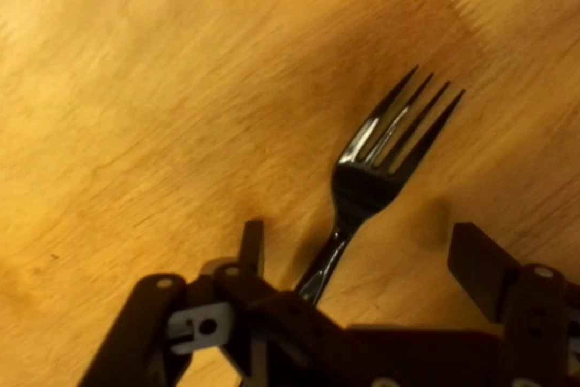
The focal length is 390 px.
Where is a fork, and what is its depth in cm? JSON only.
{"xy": [366, 184], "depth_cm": 15.5}
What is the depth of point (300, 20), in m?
0.14
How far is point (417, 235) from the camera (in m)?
0.17
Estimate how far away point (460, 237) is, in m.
0.15
